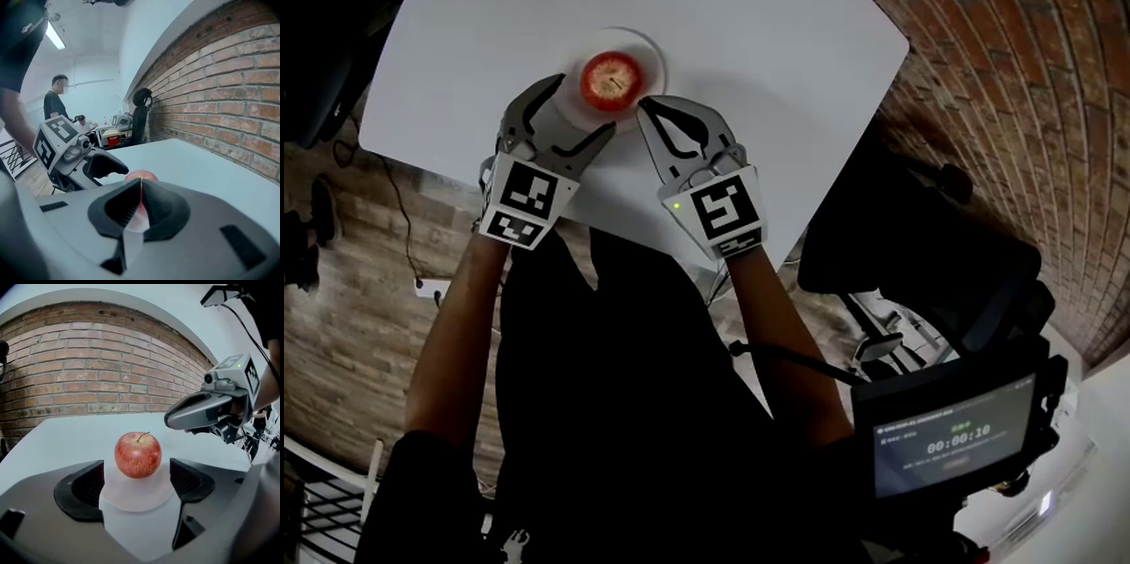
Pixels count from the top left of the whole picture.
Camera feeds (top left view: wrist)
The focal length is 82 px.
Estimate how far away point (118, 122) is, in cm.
105.3
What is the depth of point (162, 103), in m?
0.701
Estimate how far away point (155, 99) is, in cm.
81.9
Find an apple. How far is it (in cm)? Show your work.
Location: (142, 175)
Endpoints: (127, 174), (155, 175)
Span in the image = √((155 − 127)² + (175 − 174)²) = 28 px
True span ≈ 5.8 cm
Depth = focal length × true span ÷ span in the image = 82 × 5.8 ÷ 28 = 17.0 cm
